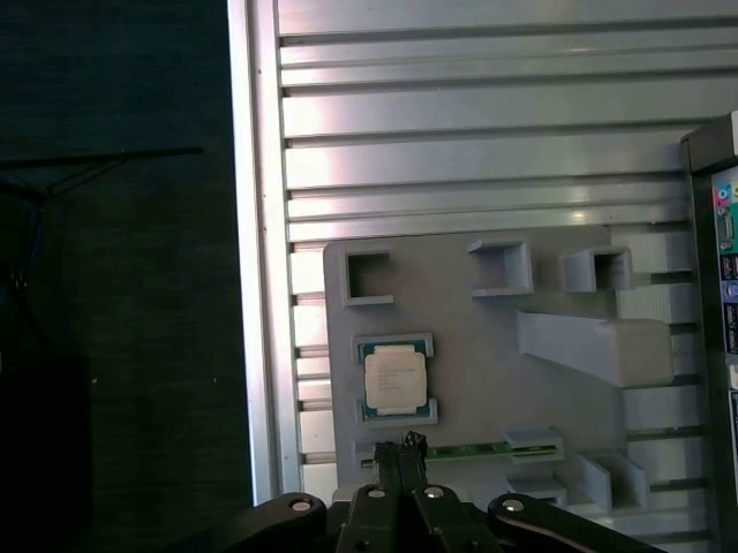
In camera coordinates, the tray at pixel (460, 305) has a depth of 34.0cm.
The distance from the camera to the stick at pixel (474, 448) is 32.8cm.
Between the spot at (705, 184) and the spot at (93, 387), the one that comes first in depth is the spot at (705, 184).
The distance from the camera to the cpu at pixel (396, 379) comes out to 32.2cm.
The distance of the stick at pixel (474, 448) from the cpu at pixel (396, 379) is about 7.7cm.
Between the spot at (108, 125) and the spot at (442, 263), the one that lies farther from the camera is the spot at (108, 125).
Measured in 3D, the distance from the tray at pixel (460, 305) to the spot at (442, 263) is 3.5cm.
